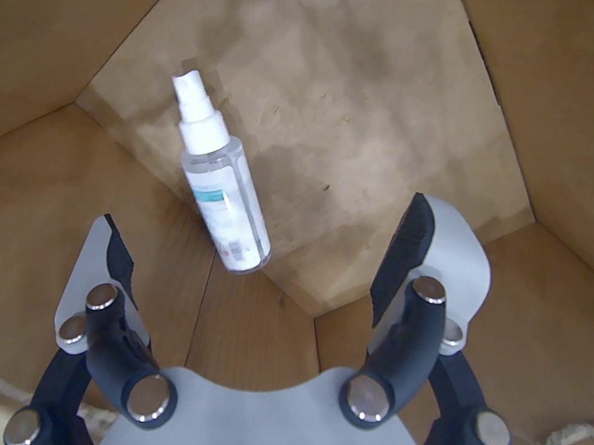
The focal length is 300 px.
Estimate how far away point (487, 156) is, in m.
0.207
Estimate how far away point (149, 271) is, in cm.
17.3
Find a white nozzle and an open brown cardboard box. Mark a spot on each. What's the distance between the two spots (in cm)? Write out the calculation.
White nozzle: at (204, 130), depth: about 17.3 cm
Open brown cardboard box: at (14, 16), depth: about 7.8 cm
Gap across the image: about 3.7 cm
Depth gap = 17.3 - 7.8 = 9.5 cm
Distance = sqrt(gap across the image^2 + depth gap^2) = sqrt(3.7^2 + 9.5^2) = 10.2 cm
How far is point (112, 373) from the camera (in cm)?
6.3
